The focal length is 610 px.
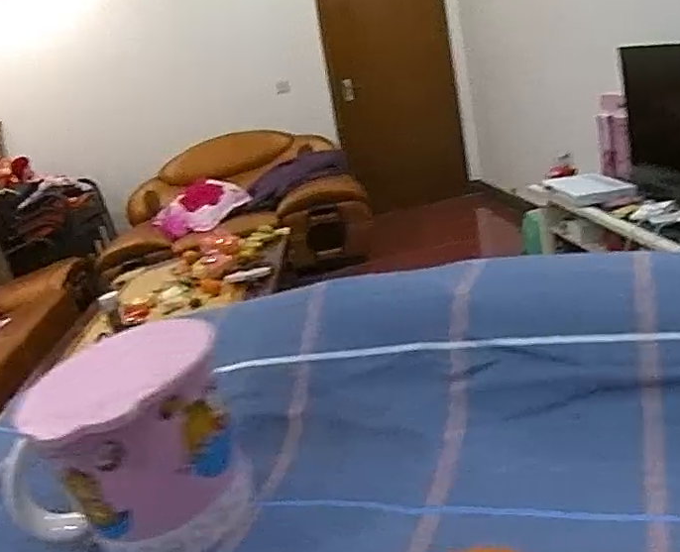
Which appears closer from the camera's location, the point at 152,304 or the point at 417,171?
the point at 152,304

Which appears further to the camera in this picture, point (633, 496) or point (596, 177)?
point (596, 177)

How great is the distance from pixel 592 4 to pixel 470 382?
2.51 meters

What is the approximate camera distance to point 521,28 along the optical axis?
9.988ft

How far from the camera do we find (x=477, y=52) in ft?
12.74

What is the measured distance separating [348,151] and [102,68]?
1910 millimetres

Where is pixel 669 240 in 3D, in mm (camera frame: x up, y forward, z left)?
(120, 1438, -855)

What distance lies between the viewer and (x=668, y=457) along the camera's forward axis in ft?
0.71

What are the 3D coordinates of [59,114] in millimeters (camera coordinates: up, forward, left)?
(1212, 3962, 2061)

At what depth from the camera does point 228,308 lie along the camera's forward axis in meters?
0.41

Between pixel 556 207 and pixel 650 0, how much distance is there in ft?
2.91

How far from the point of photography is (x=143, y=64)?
156.06 inches

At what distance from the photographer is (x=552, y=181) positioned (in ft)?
7.05

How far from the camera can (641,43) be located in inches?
77.11

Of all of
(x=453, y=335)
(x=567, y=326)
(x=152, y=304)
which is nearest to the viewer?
(x=567, y=326)

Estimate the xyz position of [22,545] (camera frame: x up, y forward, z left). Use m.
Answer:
(-0.128, 0.271, 0.179)

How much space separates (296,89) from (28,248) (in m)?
2.06

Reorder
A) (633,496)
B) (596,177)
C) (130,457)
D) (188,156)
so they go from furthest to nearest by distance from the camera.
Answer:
(188,156) > (596,177) > (130,457) > (633,496)

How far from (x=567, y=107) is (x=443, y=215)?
145.4 cm

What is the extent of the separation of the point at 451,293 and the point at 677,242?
1358 millimetres

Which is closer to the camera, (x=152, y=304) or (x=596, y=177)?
(x=152, y=304)

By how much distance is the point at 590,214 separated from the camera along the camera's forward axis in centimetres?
183.7

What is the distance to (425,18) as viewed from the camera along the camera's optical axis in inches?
161.03
